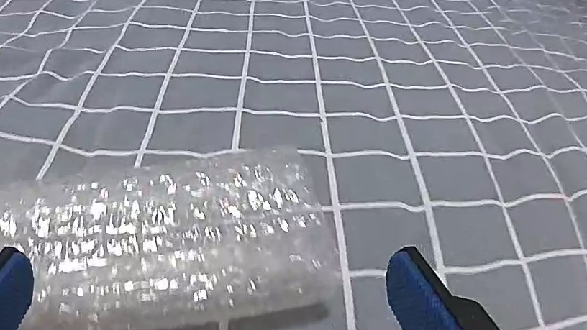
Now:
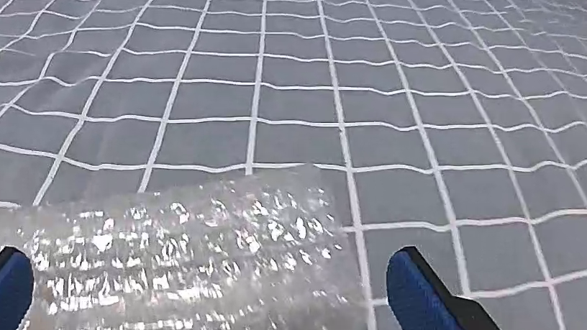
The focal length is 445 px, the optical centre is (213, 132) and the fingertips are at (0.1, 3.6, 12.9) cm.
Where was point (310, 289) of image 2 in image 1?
[287, 254]
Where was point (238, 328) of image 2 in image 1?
[220, 288]
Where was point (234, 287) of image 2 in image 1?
[216, 251]
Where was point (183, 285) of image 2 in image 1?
[170, 248]
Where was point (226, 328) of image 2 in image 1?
[209, 287]
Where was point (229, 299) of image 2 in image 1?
[212, 261]
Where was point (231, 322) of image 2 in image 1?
[214, 282]
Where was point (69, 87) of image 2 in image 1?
[66, 81]
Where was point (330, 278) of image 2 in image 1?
[306, 245]
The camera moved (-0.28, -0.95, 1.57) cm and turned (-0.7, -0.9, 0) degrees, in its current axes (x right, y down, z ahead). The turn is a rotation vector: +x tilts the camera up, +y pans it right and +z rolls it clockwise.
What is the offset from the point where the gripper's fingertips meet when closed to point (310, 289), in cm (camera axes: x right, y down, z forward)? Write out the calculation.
In image 1: (287, 254)
Lens distortion: too large to triangulate
Estimated depth ≈ 12.9 cm
Right of the camera ≈ 3.0 cm
Down from the camera ≈ 4.9 cm
From the fingertips = (right, down, depth) − fingertips = (3.0, 4.9, 12.9) − (0.1, 3.6, 12.9) = (2.9, 1.3, 0.0) cm
Is that point where the fingertips would close? maybe
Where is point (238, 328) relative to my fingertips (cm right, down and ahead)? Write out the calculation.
In image 1: (220, 288)
Lens distortion: too large to triangulate
Estimated depth ≈ 12.4 cm
Right of the camera ≈ 0.7 cm
Down from the camera ≈ 5.9 cm
From the fingertips = (right, down, depth) − fingertips = (0.7, 5.9, 12.4) − (0.1, 3.6, 12.9) = (0.6, 2.3, -0.5) cm
Is that point where the fingertips would close? no
